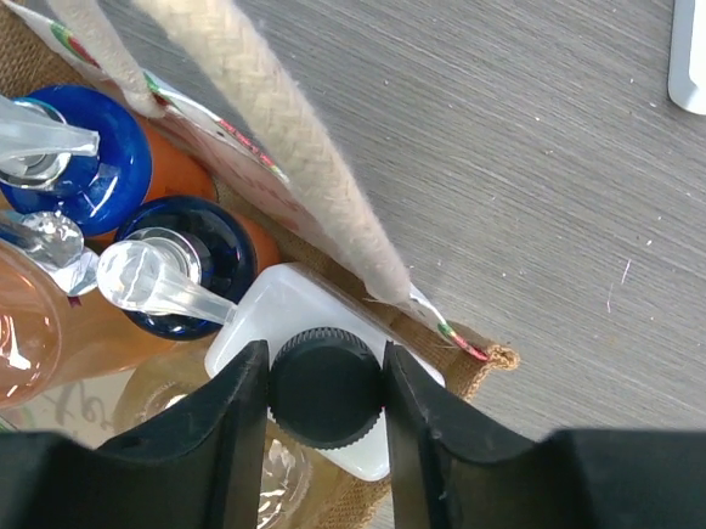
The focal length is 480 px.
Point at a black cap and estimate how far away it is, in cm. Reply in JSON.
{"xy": [325, 400], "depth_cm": 13.5}
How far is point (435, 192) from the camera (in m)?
0.31
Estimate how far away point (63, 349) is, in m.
0.16
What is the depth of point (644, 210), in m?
0.32
